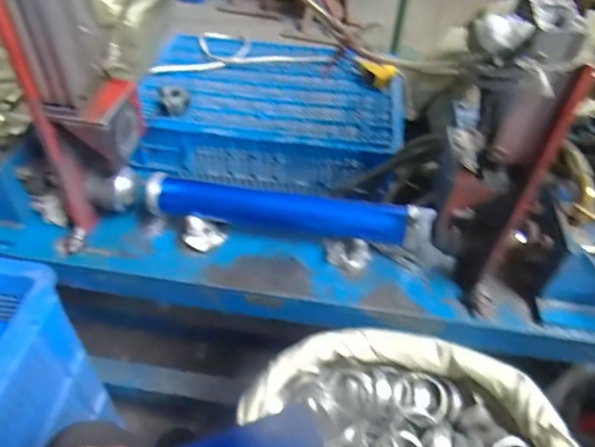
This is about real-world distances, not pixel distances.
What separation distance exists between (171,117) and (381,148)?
1.478 ft

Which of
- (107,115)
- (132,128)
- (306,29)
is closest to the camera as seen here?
(107,115)

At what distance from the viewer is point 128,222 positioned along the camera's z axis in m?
0.660

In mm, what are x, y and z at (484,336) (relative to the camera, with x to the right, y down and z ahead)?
(235, 143, 603)

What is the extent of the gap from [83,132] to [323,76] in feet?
2.448

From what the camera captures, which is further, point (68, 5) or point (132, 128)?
point (132, 128)

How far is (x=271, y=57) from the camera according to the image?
120.3 cm

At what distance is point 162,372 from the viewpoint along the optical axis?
904 millimetres

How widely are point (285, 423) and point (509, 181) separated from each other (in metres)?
0.331

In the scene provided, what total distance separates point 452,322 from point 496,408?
106 mm

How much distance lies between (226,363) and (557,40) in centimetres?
92.5

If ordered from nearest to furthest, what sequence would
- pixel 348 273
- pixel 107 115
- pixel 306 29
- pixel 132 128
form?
pixel 107 115, pixel 132 128, pixel 348 273, pixel 306 29

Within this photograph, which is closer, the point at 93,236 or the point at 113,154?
the point at 113,154

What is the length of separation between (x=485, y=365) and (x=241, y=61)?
933mm

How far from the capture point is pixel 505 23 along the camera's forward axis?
0.387m

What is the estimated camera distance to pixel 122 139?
555 mm

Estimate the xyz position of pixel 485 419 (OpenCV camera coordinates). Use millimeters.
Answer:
(212, 222, 541)

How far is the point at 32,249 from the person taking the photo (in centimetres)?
63.9

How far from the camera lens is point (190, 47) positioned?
122.3cm

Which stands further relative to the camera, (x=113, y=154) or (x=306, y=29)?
(x=306, y=29)

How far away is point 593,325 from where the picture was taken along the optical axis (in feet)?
1.910

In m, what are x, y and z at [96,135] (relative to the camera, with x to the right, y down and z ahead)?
(-0.219, -0.096, 0.521)

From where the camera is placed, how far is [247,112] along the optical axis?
1.070 meters
